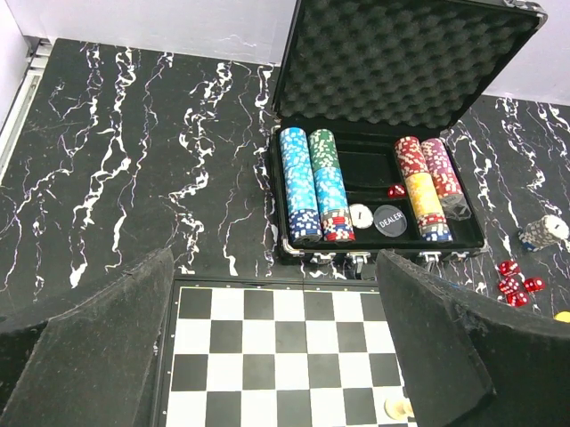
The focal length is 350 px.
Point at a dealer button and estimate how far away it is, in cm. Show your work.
Location: (390, 219)
Edge pixels: (377, 208), (402, 233)
Size in pixels = sqrt((402 - 377)^2 + (233 - 208)^2) = 35 px
Actual size ≈ 5.1 cm
Depth = focal length * actual size / size in pixels = 350 * 5.1 / 35 = 51.0 cm
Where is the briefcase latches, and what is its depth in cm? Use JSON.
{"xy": [355, 261], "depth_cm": 44.1}
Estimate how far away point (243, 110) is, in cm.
56.9
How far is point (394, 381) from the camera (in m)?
0.388
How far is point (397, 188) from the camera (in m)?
0.517
